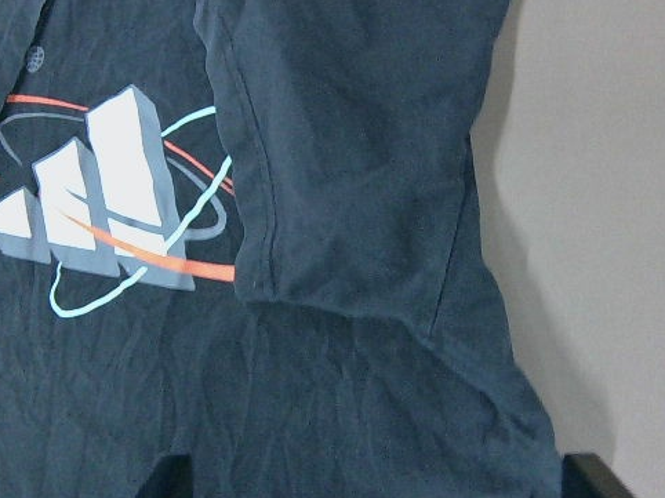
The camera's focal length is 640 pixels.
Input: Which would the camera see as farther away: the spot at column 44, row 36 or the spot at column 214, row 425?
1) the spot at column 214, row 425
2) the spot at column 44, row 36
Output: 2) the spot at column 44, row 36
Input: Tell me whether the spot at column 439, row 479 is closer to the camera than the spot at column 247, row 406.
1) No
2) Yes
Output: 2) Yes
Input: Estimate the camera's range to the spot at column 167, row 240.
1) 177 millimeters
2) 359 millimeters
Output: 2) 359 millimeters
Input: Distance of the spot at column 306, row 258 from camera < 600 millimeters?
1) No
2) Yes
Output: 2) Yes
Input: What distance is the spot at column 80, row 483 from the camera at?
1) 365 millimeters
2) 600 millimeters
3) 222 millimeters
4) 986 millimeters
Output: 1) 365 millimeters
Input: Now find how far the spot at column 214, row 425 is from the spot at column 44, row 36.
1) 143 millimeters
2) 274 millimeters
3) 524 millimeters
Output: 2) 274 millimeters
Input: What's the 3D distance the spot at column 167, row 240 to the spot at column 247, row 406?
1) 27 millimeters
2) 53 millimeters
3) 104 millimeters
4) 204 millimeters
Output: 3) 104 millimeters
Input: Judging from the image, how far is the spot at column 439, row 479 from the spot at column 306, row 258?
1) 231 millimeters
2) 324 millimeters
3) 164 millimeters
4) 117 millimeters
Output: 4) 117 millimeters
